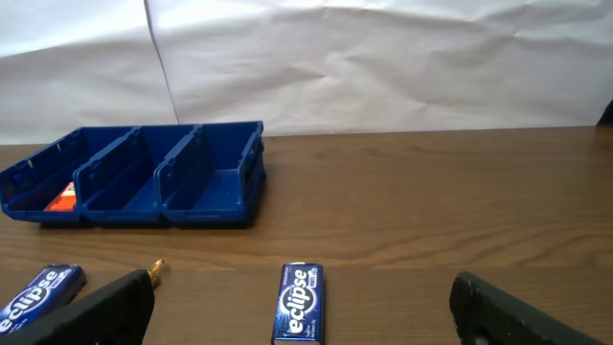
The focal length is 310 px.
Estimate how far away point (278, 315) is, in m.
0.25
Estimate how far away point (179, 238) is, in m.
0.38
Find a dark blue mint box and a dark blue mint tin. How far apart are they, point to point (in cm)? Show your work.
Dark blue mint box: pixel (299, 319), depth ≈ 24.6 cm
Dark blue mint tin: pixel (50, 291), depth ≈ 28.4 cm
Difference in the image plane ≈ 22.8 cm
Depth difference = 28.4 - 24.6 = 3.8 cm
Straight-line distance = √(difference in the image plane² + depth difference²) = √(22.8² + 3.8²) = 23.1 cm
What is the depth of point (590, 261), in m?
0.31
